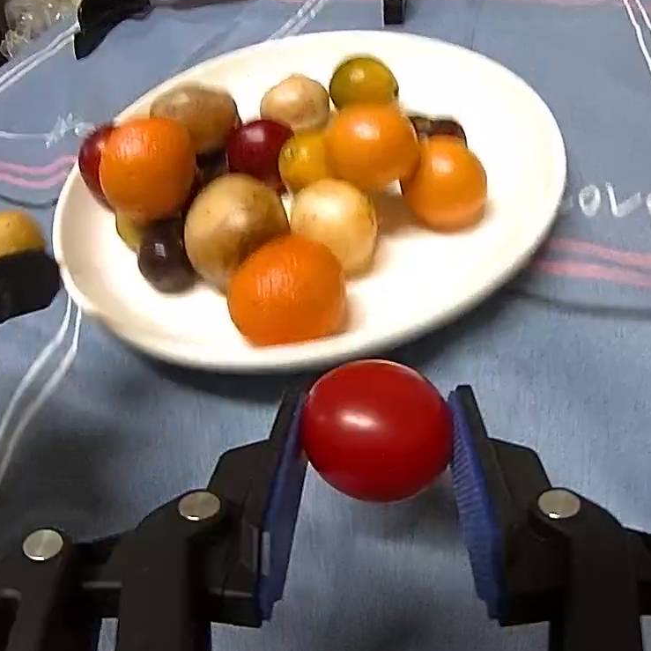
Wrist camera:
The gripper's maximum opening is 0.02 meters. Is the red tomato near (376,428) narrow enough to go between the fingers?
no
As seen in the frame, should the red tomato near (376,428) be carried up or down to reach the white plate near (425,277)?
up
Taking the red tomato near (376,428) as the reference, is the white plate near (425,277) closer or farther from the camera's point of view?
farther
